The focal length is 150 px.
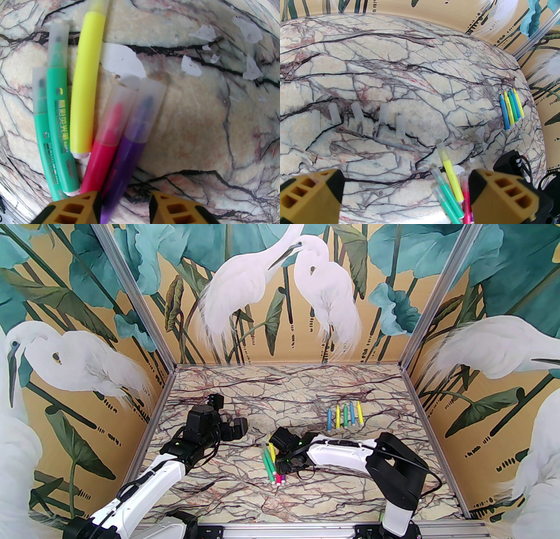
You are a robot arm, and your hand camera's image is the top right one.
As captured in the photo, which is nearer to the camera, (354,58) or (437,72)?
(354,58)

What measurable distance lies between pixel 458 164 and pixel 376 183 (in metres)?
0.162

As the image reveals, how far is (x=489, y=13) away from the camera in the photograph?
40.6cm

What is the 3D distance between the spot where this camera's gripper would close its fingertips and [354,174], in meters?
0.149

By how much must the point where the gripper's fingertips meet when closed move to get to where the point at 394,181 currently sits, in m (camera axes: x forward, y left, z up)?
(0.126, 0.016, -0.076)

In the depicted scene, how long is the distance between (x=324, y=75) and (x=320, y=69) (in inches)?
0.81

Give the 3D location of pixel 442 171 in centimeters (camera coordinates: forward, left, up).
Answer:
(24.9, -6.7, -12.0)

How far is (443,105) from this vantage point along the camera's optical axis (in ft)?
1.008

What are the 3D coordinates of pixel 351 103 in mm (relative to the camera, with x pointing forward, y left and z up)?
(247, 98, 7)

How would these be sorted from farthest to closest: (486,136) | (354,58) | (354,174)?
(486,136), (354,58), (354,174)

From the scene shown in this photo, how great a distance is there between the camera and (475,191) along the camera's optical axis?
80 millimetres

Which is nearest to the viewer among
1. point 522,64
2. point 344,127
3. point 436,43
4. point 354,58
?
point 344,127

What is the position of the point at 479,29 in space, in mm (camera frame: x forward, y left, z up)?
(490, -309, 332)

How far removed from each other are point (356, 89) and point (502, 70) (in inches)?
20.82

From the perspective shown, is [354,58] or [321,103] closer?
[321,103]

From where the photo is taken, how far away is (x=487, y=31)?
50.1 cm

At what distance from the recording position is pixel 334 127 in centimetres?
22.2

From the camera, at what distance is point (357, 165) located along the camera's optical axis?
0.210 metres

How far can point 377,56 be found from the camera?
305mm

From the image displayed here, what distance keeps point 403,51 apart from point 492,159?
1.129 ft

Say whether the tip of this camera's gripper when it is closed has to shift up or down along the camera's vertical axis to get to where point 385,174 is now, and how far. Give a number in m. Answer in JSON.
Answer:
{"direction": "down", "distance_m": 0.064}

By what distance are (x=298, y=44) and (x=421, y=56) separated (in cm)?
32.2

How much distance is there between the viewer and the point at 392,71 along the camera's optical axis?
301 mm

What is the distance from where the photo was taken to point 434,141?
267 millimetres

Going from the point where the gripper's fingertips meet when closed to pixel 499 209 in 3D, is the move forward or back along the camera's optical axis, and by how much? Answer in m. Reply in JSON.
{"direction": "back", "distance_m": 0.043}

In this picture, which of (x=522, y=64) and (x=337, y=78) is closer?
(x=337, y=78)

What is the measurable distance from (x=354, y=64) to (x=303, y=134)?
174 millimetres
